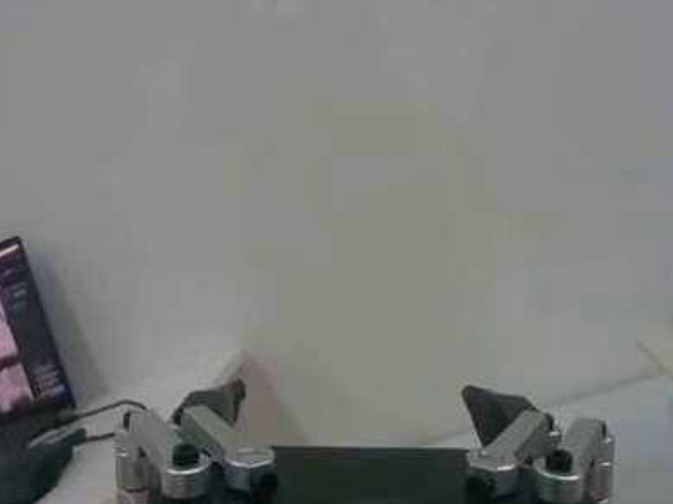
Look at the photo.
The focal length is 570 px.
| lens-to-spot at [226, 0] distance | 69.0 centimetres. |
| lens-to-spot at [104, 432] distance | 62.7 centimetres. |
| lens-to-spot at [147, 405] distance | 67.6 centimetres. |
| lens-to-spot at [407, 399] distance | 74.2 centimetres. |
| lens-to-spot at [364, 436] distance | 76.0 centimetres. |
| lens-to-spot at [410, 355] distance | 73.1 centimetres. |
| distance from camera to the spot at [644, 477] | 53.0 centimetres. |
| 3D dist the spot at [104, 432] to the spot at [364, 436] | 32.8 centimetres. |
